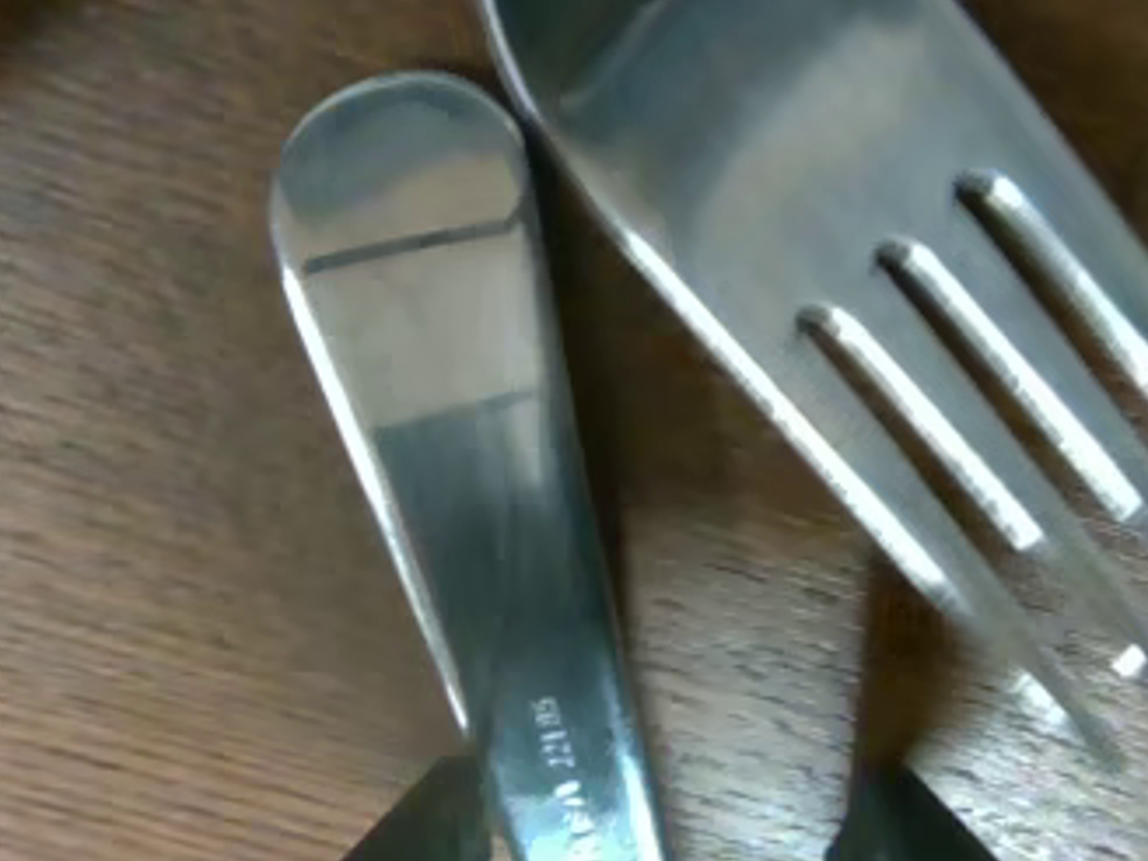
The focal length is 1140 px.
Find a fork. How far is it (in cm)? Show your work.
Position in the image: (838, 190)
Edges: (696, 331), (1012, 82)
Size in the image = √((1012 − 696)² + (331 − 82)²) = 402 px
Physical size ≈ 2.7 cm
Depth = focal length × physical size ÷ size in the image = 1140 × 2.7 ÷ 402 = 7.7 cm
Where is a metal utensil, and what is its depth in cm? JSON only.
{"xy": [404, 218], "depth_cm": 8.0}
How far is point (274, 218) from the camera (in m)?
0.08
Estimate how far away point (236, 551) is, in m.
0.09
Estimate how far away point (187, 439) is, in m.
0.09
